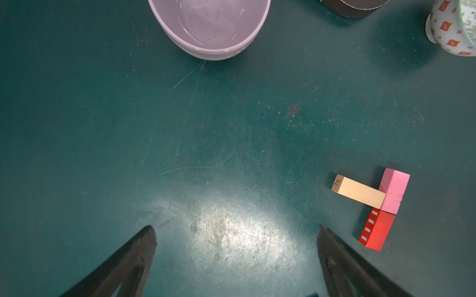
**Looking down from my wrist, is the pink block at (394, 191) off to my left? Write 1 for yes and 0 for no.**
0

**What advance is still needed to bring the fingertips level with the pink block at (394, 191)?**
about 0.126 meters

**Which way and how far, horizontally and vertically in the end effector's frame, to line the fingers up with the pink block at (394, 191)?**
0.232 meters to the right, 0.079 meters down

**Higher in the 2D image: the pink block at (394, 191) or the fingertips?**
the pink block at (394, 191)

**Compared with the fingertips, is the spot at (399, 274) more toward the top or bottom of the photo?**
bottom

